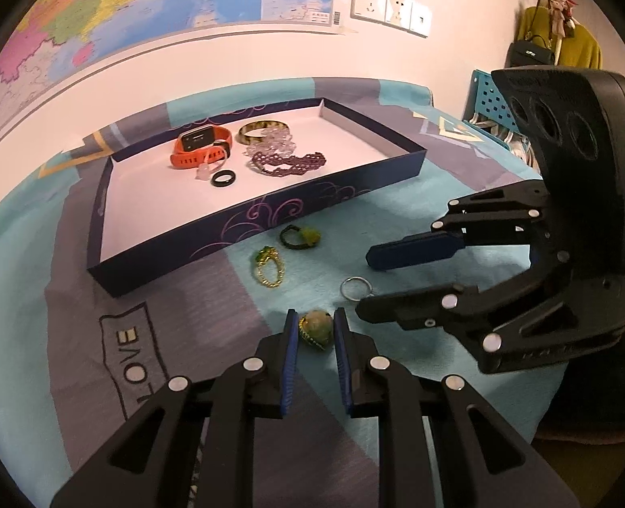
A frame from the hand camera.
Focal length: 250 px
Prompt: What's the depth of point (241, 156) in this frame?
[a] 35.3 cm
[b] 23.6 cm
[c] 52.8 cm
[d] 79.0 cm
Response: b

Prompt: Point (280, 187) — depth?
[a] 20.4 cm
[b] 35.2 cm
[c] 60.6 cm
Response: a

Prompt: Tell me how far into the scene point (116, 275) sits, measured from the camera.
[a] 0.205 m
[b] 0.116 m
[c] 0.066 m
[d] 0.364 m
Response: b

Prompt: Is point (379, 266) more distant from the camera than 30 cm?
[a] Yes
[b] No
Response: b

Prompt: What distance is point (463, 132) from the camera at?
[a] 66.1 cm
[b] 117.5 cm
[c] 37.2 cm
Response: c

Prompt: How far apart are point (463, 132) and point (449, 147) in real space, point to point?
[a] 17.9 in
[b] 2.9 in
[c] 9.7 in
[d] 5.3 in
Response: d

